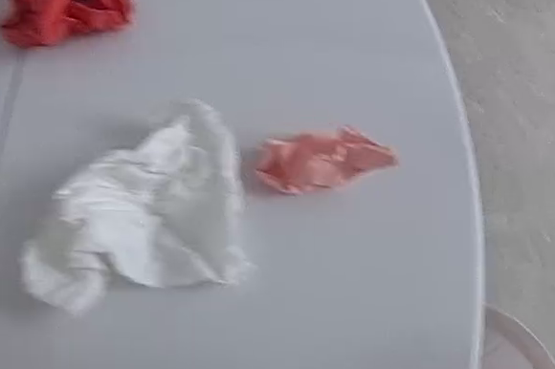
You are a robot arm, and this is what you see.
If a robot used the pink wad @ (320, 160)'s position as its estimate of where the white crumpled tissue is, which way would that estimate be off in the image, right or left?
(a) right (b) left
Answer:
(a) right
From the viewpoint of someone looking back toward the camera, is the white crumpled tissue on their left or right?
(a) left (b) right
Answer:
(b) right
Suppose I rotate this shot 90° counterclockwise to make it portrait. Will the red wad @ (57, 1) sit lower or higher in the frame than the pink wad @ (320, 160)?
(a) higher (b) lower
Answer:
(b) lower
